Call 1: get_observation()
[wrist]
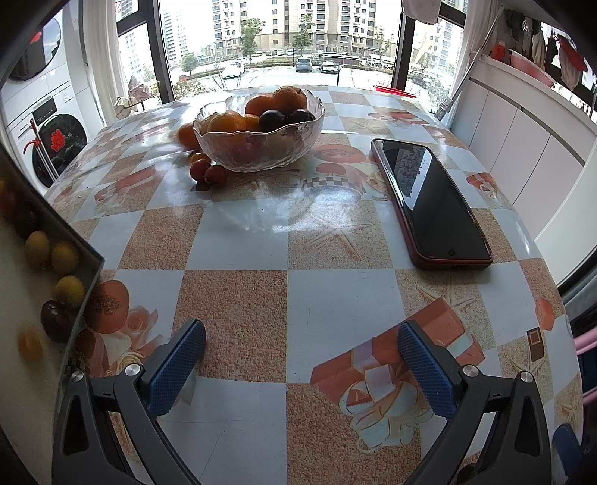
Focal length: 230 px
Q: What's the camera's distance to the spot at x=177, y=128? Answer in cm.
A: 27.5 centimeters
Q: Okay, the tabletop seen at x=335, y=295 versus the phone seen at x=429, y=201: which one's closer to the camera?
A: The tabletop
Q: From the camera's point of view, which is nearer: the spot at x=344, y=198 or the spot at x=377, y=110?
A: The spot at x=344, y=198
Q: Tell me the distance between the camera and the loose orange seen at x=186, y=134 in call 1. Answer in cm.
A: 20.3 centimeters
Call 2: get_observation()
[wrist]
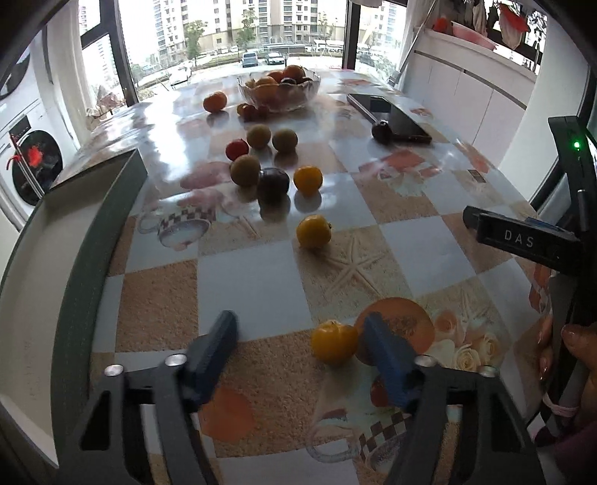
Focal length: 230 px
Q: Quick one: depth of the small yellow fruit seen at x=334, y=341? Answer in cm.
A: 9.8 centimeters
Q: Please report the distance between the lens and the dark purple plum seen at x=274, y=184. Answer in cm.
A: 16.2 centimeters
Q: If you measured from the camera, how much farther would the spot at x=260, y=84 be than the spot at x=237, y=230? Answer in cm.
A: 8.3 centimeters
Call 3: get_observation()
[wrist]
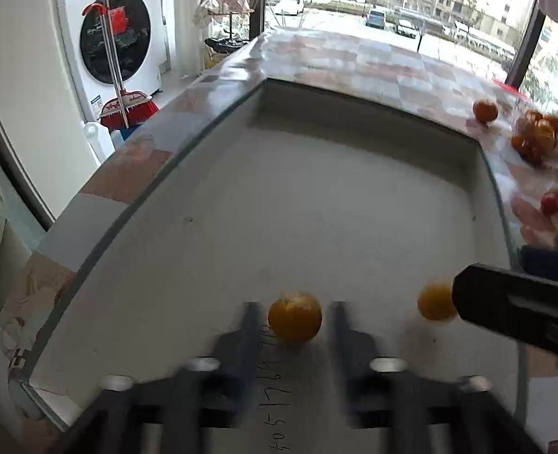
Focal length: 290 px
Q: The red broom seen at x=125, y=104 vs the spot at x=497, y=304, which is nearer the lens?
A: The spot at x=497, y=304
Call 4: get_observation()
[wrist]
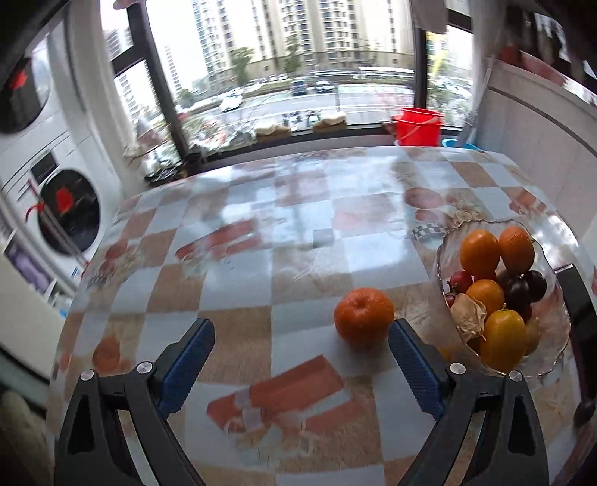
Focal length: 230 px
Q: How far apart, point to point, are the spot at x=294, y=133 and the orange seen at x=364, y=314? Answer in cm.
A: 154.4 centimeters
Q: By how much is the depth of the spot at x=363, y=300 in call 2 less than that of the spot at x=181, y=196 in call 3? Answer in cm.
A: 5.2 centimeters
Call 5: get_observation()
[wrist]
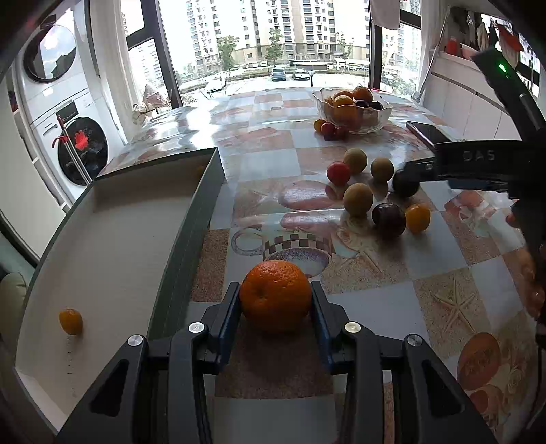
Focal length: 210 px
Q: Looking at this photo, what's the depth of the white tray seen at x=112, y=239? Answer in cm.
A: 17.2 centimeters
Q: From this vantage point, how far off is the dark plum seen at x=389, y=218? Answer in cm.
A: 13.7 centimeters
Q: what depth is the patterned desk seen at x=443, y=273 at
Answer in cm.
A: 11.9 centimeters
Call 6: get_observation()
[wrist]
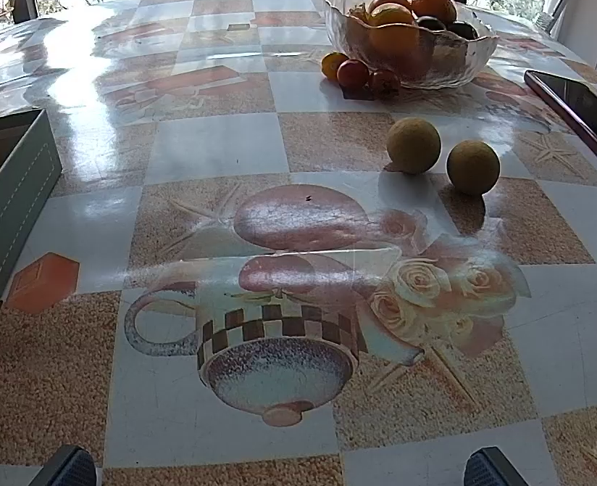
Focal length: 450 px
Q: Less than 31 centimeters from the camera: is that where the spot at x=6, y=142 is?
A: Yes
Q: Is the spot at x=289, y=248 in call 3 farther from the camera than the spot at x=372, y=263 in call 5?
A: Yes
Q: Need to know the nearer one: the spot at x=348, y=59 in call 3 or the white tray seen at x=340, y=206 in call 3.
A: The white tray seen at x=340, y=206 in call 3
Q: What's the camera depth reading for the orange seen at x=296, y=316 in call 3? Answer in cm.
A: 10.8 centimeters
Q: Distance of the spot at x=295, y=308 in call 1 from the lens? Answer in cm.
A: 11.9 centimeters
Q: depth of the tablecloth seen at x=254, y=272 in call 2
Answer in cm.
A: 13.9 centimeters
